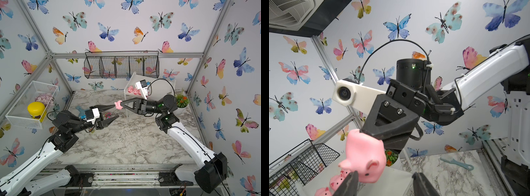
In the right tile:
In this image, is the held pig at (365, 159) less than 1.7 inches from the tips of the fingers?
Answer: Yes.
